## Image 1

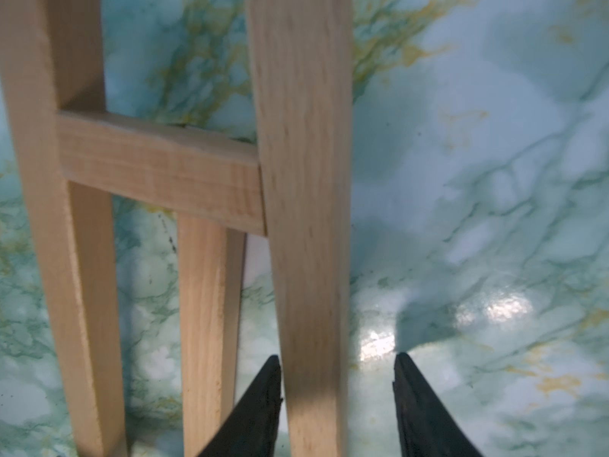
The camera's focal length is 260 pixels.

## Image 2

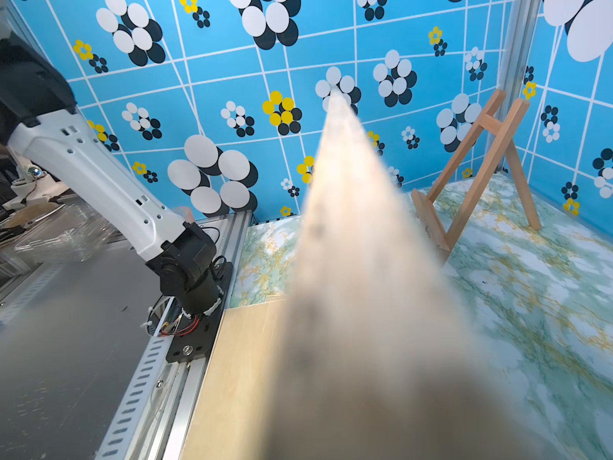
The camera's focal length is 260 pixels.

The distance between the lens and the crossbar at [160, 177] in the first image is 7 centimetres.
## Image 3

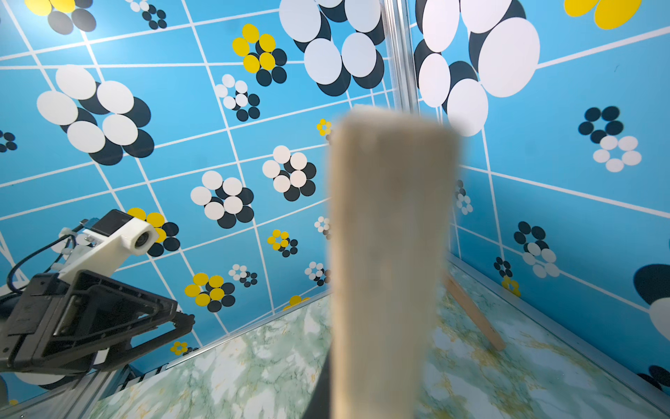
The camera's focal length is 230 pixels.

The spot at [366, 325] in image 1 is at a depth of 10 centimetres.
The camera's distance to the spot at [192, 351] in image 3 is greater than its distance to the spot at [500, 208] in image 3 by 10 centimetres.
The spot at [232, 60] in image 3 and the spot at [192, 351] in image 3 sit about 55 centimetres from each other.
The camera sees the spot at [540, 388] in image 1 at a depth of 9 centimetres.
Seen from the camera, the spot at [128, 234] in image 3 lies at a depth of 26 centimetres.
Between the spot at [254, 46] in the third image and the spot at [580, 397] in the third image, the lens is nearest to the spot at [580, 397] in the third image.
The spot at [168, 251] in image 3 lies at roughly 45 centimetres from the camera.
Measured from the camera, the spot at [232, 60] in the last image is 41 centimetres away.
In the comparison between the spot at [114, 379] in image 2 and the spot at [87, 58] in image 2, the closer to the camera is the spot at [114, 379] in image 2.
